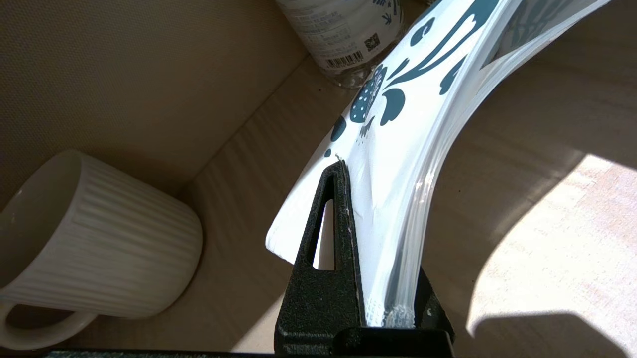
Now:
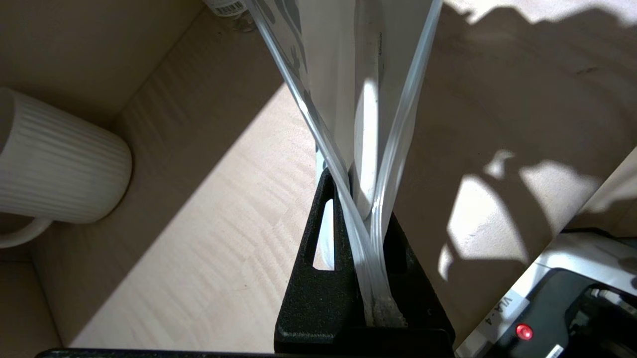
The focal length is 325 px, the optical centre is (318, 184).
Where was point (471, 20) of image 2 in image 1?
out of view
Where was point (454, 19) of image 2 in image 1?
out of view
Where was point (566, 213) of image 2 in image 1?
out of view
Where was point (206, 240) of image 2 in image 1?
out of view
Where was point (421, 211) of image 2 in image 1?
out of view
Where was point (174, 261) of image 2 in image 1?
out of view
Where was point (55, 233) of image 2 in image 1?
[101, 327]
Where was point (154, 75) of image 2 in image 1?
[236, 136]
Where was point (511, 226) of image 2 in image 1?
out of view
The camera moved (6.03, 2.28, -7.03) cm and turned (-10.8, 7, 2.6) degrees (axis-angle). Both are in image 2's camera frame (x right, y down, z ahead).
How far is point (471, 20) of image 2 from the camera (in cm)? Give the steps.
Match in image 1: out of view, so can't triangulate
Depth: about 22.0 cm
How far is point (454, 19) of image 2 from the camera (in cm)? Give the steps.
Match in image 1: out of view, so can't triangulate
Depth: about 22.5 cm
